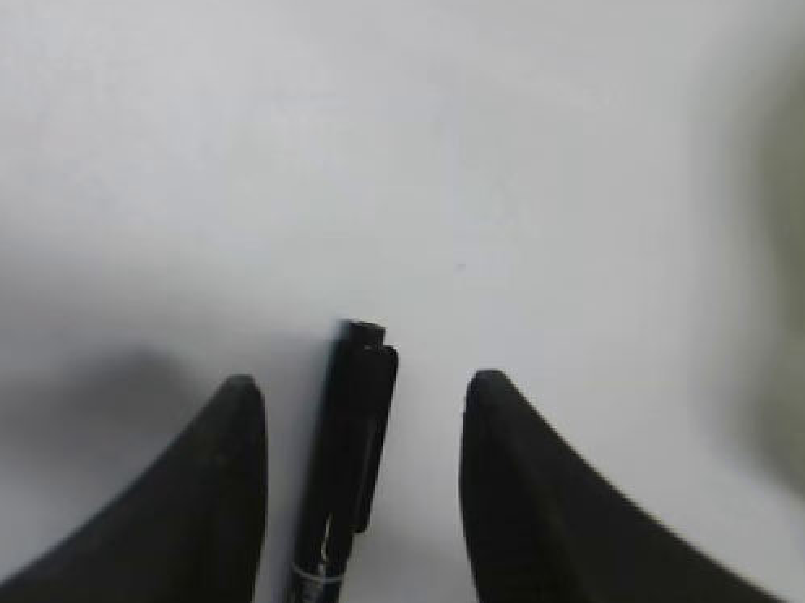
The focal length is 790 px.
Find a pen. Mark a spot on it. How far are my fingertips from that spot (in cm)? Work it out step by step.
Where the fingertips would meet: at (370, 439), depth ≈ 12.1 cm
Pen: at (340, 500), depth ≈ 15.3 cm
Forward = object depth − fingertip depth = 15.3 − 12.1 = 3.2 cm
Right of the fingertips ≈ -0.6 cm
Down from the fingertips ≈ 1.8 cm
Distance = √(forward² + right² + down²) = √(3.2² + (-0.6)² + 1.8²) = 3.7 cm
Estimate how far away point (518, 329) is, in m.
0.172
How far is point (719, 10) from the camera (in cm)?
18.3
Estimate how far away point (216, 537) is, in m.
0.087
